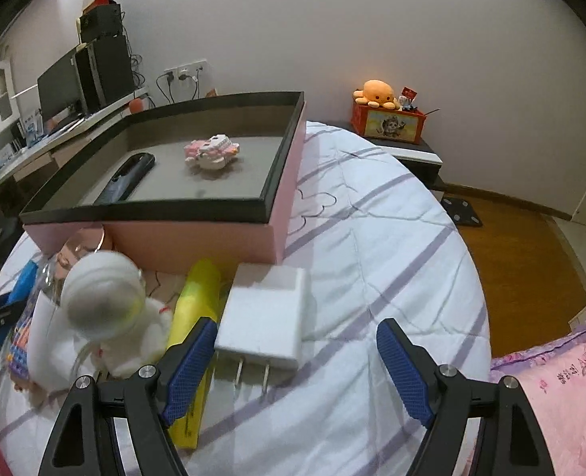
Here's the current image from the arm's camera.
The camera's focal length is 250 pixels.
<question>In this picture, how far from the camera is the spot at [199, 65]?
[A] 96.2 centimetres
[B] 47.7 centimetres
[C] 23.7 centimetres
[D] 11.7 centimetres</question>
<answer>[A] 96.2 centimetres</answer>
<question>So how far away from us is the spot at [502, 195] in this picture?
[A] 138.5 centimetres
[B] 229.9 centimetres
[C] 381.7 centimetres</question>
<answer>[A] 138.5 centimetres</answer>
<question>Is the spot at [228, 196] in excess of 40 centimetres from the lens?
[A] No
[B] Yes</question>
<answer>[A] No</answer>
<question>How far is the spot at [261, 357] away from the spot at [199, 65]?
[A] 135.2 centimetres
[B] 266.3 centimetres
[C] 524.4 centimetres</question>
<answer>[A] 135.2 centimetres</answer>
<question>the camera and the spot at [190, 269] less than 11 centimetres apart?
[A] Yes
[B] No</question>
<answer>[B] No</answer>
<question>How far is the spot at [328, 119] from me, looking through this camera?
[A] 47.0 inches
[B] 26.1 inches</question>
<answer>[A] 47.0 inches</answer>
